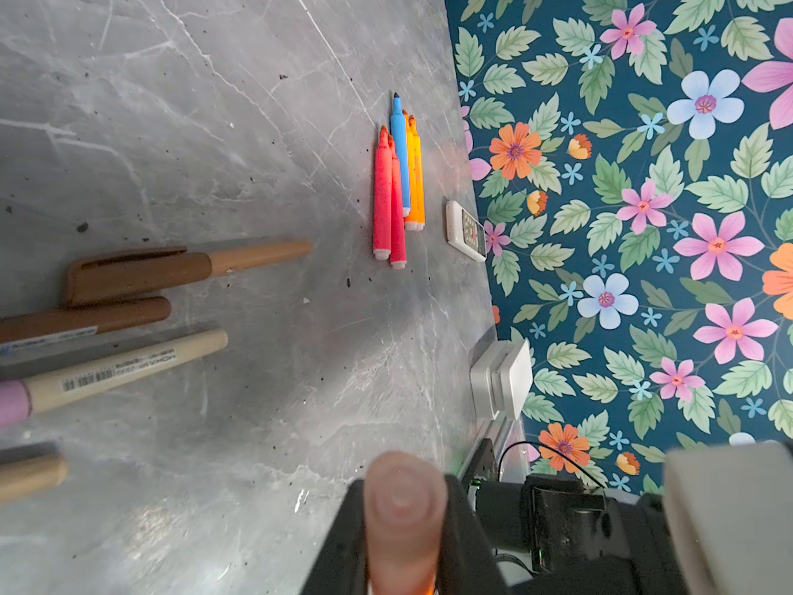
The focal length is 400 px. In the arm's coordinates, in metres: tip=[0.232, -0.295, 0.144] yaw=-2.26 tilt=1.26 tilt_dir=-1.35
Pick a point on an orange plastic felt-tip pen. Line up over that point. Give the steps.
Orange plastic felt-tip pen: pixel (405, 487)
Spot straight below the gripper: (404, 504)
Gap right in the picture ~ -0.022 m
Gap up in the picture ~ 0.005 m
Picture right, in the arm's axes = (cos(yaw), sin(yaw)) = (cos(-2.26), sin(-2.26)) = (-0.636, -0.772)
Picture up, in the arm's axes = (-sin(yaw), cos(yaw)) = (0.772, -0.636)
Move = gap right * picture right + gap up * picture up = -0.022 * (-0.636, -0.772) + 0.005 * (0.772, -0.636) = (0.018, 0.014) m
Goal = tip + move = (0.232, -0.295) + (0.018, 0.014) = (0.250, -0.281) m
Length of the move = sqrt(0.018**2 + 0.014**2) = 0.023 m
Lined up to begin with (within 0.02 m)? 0.023 >= 0.02, so no
